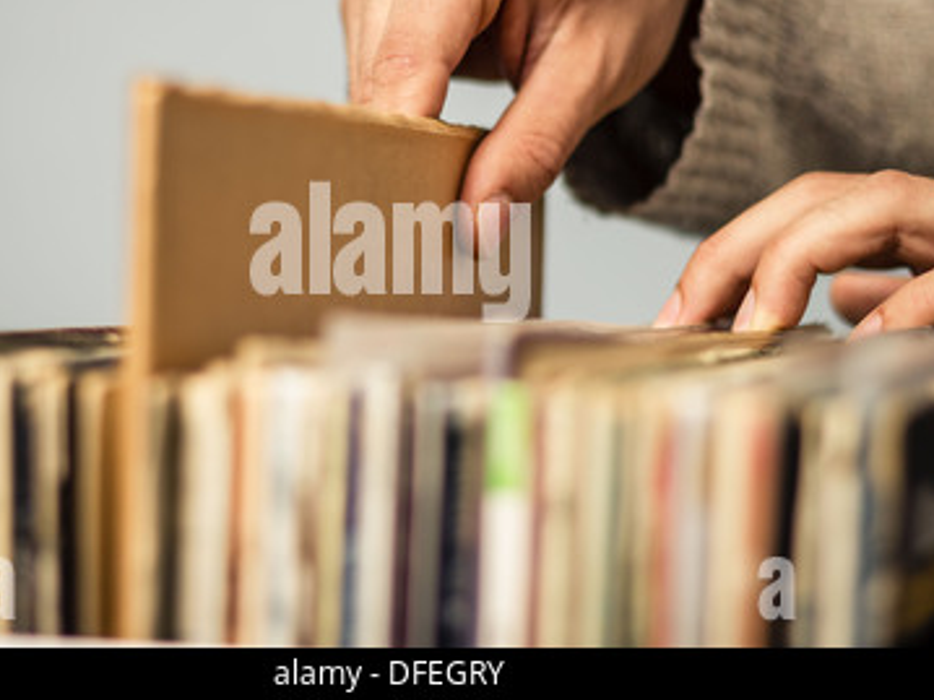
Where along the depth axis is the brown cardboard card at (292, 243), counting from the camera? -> 53.3 cm, roughly.
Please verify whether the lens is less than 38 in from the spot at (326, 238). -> yes
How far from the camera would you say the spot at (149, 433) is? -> Maybe 47.5 cm.
